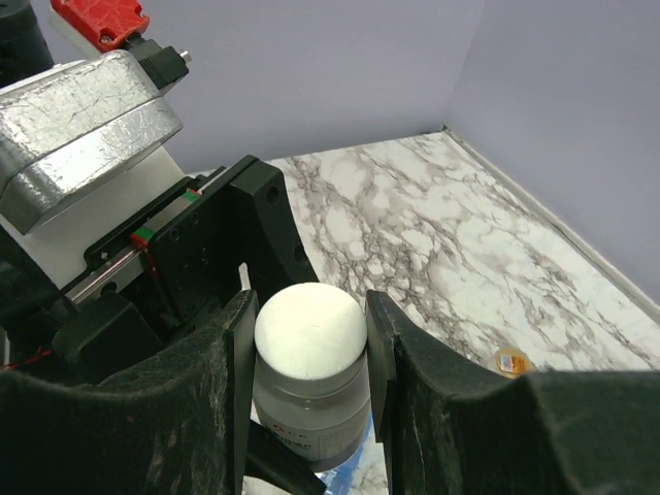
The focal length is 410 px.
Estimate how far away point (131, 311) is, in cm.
12.1
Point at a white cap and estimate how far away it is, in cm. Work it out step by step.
Location: (310, 329)
Edge pixels: (310, 283), (310, 396)
Size in pixels = 396 - 283 = 113 px
Physical size ≈ 4.0 cm
Distance = focal length × physical size / size in pixels = 410 × 4.0 / 113 = 14.5 cm
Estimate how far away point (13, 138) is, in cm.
8.1
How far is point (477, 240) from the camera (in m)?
0.654
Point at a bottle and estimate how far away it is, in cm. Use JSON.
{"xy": [312, 402], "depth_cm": 13.4}
